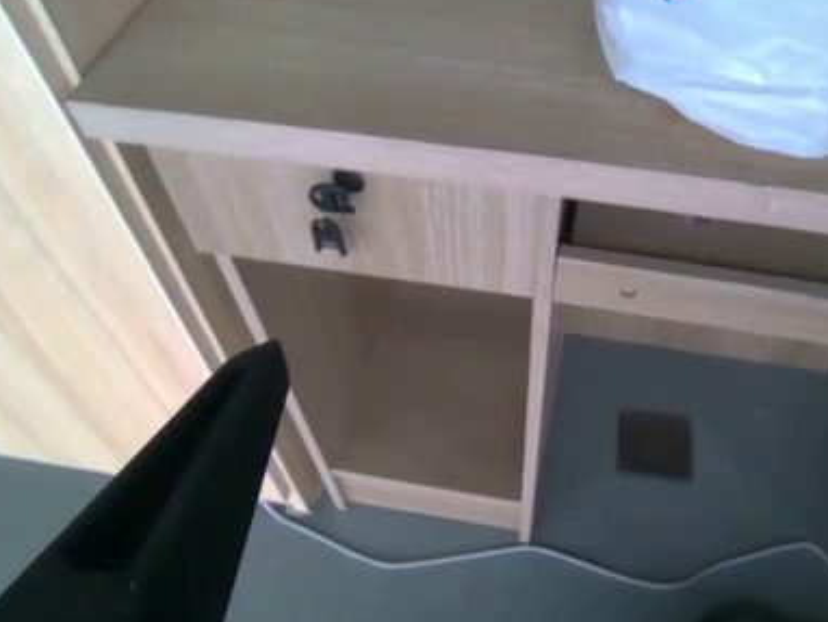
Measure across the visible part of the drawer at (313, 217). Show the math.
True size ≈ 26.6 cm
Opposite edges: (174, 200), (553, 248)
Apparent size = √((553 - 174)² + (248 - 200)²) = 382 px
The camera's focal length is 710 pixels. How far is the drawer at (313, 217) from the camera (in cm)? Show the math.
Distance from the camera = focal length × true size / apparent size = 710 × 26.6 / 382 = 49.4 cm
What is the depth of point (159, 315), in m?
0.611
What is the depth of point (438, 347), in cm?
97.5
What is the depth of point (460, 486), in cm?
87.1
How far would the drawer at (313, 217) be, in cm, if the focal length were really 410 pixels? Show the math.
Distance from the camera = focal length × true size / apparent size = 410 × 26.6 / 382 = 28.5 cm
